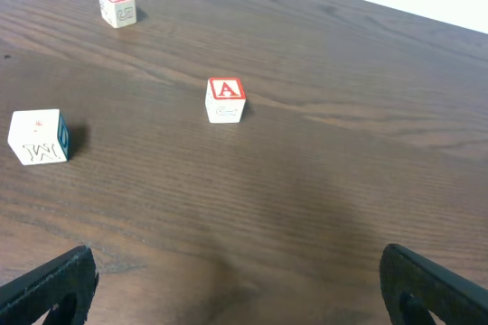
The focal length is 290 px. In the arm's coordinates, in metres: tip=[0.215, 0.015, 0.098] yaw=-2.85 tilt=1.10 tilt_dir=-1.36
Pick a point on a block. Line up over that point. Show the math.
Block: pixel (38, 139)
Spot straight below the gripper: below the picture
Offset right in the picture: about -0.126 m
Offset up in the picture: about 0.105 m
Picture right, in the arm's axes = (cos(yaw), sin(yaw)) = (cos(-2.85), sin(-2.85)) = (-0.958, -0.287)
Picture up, in the arm's axes = (-sin(yaw), cos(yaw)) = (0.287, -0.958)
Move = offset right * picture right + offset up * picture up = -0.126 * (-0.958, -0.287) + 0.105 * (0.287, -0.958) = (0.151, -0.064) m
New position = tip + move = (0.215, 0.015) + (0.151, -0.064) = (0.366, -0.049) m
Length of the move = sqrt(0.151^2 + (-0.064)^2) = 0.164 m
Lined up to begin with (within 0.02 m)? 0.164 >= 0.02, so no
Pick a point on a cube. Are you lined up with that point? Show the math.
Cube: pixel (116, 18)
Spot straight below the gripper: below the picture
Offset right in the picture: about -0.123 m
Offset up in the picture: about 0.299 m
Picture right, in the arm's axes = (cos(yaw), sin(yaw)) = (cos(-2.85), sin(-2.85)) = (-0.958, -0.287)
Picture up, in the arm's axes = (-sin(yaw), cos(yaw)) = (0.287, -0.958)
Move = offset right * picture right + offset up * picture up = -0.123 * (-0.958, -0.287) + 0.299 * (0.287, -0.958) = (0.204, -0.251) m
New position = tip + move = (0.215, 0.015) + (0.204, -0.251) = (0.419, -0.236) m
Length of the move = sqrt(0.204^2 + (-0.251)^2) = 0.323 m
Lined up (within 0.02 m)? 0.323 >= 0.02, so no
